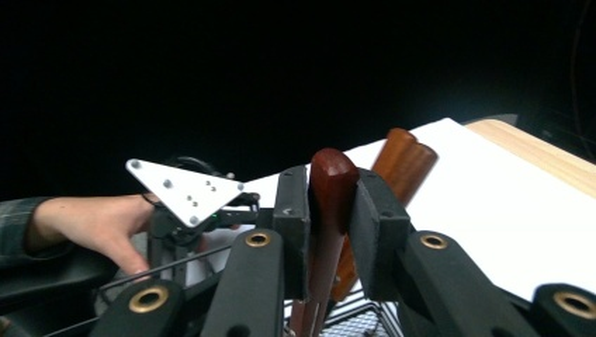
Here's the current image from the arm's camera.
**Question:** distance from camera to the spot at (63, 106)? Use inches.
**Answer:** Around 36.5 inches

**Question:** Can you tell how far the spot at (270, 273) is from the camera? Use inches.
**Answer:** Around 2.3 inches

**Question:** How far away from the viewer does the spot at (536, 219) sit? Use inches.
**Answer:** Around 13.0 inches

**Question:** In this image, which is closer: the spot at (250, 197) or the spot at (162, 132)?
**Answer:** The spot at (250, 197)

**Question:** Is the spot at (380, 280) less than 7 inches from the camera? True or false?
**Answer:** True

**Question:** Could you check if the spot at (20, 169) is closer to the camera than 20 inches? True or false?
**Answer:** False

